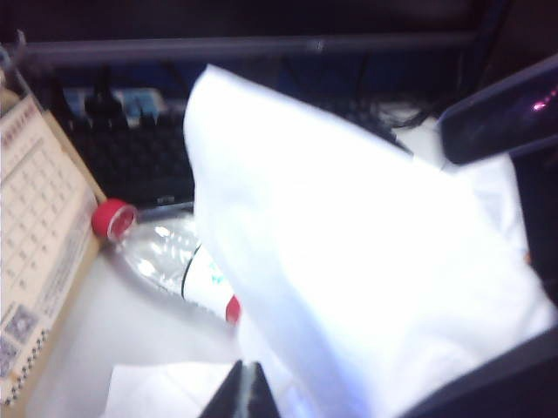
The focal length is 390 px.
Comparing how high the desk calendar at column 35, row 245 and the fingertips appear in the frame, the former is higher.
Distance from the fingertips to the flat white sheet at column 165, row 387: 201 millimetres.
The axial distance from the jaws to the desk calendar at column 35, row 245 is 147 millimetres.
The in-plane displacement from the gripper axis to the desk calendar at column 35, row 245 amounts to 154 millimetres to the left and 65 millimetres down.
